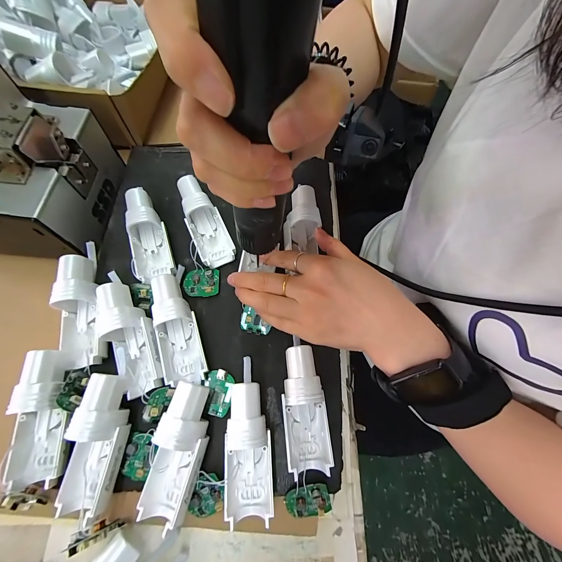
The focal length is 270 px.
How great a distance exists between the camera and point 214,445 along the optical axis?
8.29 inches

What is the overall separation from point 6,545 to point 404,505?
0.967 metres

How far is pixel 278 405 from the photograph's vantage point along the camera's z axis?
23.1 cm

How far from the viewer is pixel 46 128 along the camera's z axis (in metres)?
0.222

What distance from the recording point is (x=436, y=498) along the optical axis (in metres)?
0.810

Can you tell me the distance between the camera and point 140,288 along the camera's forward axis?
24.3 centimetres

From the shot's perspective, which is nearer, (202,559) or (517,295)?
(517,295)

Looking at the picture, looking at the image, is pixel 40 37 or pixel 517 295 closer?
pixel 517 295

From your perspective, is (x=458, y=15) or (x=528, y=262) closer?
(x=528, y=262)

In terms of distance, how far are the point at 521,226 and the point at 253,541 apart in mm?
293

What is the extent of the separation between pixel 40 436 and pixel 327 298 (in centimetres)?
23.6

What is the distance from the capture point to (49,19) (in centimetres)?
30.4

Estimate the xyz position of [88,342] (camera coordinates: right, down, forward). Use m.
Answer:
(-0.171, 0.054, 0.236)

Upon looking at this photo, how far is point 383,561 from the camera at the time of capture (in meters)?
0.749

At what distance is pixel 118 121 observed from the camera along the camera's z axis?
29.7 centimetres

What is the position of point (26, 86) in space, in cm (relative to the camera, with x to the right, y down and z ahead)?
(-25.1, -19.2, 26.2)

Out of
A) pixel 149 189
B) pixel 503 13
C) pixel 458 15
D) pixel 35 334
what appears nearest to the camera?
pixel 503 13

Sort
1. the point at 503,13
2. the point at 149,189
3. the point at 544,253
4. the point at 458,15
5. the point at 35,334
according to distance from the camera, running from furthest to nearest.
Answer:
the point at 149,189
the point at 35,334
the point at 458,15
the point at 503,13
the point at 544,253

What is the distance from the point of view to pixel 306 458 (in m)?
0.212

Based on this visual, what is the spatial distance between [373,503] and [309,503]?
32.44 inches

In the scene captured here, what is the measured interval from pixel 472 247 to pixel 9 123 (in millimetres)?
362

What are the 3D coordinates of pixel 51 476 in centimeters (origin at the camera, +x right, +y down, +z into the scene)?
(-16.1, 13.7, 18.7)
